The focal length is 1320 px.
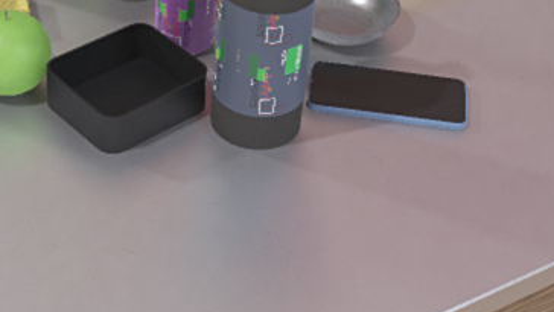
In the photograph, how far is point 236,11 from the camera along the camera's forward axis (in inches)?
45.29

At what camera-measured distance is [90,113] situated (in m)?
1.205

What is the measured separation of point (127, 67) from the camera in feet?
4.317

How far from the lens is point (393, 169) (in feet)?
4.060

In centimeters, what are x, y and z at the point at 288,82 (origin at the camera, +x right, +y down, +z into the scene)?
(1.0, -6.7, 119.9)

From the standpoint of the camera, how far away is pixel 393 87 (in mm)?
1320

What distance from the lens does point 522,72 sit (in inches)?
54.07

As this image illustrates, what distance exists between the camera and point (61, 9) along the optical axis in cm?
138.7

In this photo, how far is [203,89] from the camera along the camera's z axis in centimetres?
125.9

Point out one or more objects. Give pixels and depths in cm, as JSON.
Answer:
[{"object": "phone", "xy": [387, 95], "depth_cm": 131.0}]
